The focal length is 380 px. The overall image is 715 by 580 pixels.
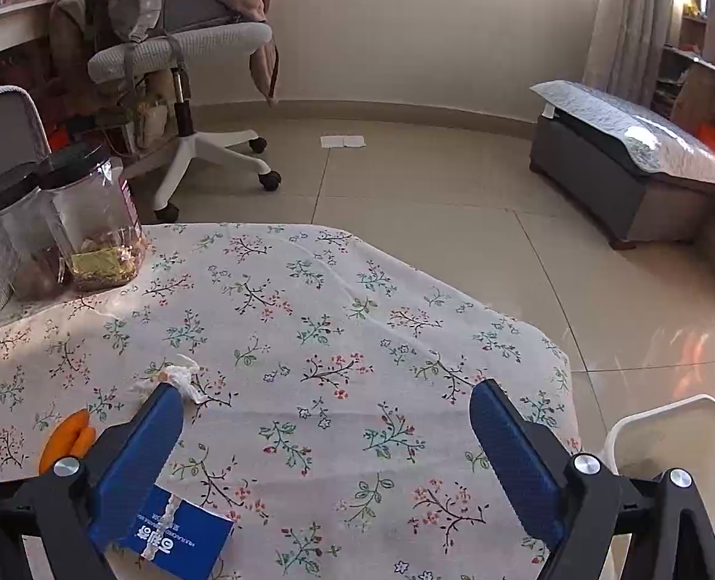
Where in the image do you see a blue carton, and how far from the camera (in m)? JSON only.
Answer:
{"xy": [187, 539], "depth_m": 0.187}

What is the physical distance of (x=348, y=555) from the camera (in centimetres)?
20.2

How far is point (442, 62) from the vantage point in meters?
1.43

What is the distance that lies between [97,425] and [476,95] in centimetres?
179.2

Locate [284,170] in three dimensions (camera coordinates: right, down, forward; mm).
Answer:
(-235, -392, 1187)

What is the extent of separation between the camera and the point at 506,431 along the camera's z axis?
0.09 metres

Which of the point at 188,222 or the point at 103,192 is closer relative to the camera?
the point at 103,192

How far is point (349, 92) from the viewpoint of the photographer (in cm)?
154.9

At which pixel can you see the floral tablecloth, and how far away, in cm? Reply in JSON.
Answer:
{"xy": [335, 309], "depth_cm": 37.4}

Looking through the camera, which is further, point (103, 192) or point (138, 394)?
point (103, 192)

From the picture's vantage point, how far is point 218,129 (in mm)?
1493

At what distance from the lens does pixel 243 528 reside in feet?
0.70

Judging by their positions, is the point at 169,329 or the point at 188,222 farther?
the point at 188,222

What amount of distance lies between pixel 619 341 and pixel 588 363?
130 mm

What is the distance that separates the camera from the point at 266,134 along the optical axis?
1.44 m

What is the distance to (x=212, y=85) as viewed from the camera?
150.8cm

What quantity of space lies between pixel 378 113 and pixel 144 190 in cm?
106.0

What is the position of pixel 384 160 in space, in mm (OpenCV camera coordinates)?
(99, -451, 1270)

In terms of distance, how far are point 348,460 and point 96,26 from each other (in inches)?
50.32
